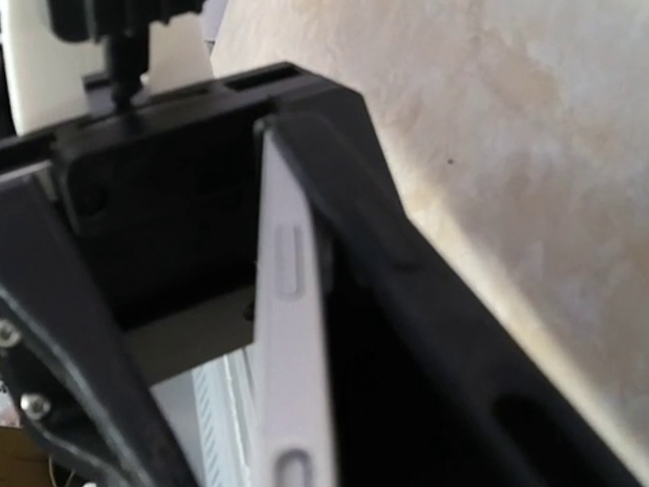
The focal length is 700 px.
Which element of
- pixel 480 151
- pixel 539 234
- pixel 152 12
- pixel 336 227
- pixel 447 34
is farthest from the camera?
pixel 447 34

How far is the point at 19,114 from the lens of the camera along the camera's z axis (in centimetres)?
18.3

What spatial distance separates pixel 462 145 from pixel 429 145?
0.02 meters

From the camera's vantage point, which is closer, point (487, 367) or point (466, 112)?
point (487, 367)

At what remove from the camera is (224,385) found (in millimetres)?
413

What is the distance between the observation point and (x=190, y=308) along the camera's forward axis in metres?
0.17

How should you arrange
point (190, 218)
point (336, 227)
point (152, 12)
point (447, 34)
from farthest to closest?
point (447, 34) > point (190, 218) > point (152, 12) > point (336, 227)

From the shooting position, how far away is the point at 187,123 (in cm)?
14.6

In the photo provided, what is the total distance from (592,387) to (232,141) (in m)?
0.10

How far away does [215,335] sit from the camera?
0.18 metres

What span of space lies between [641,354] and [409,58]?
164 millimetres

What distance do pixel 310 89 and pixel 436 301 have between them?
8.9 centimetres

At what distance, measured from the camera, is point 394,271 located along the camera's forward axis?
8.8 centimetres

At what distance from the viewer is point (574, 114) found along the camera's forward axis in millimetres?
184

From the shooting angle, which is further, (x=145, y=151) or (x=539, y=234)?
(x=539, y=234)

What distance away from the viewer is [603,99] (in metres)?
0.17

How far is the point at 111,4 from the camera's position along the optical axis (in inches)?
5.12

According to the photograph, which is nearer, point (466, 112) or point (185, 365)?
point (185, 365)

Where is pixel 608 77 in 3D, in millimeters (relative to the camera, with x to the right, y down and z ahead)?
(74, -43, 173)

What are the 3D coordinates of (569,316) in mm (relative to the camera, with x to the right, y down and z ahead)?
(63, 19, 175)

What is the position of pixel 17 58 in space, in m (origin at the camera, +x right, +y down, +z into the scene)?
(-0.081, -0.049, 0.171)

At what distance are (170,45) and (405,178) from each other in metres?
0.11
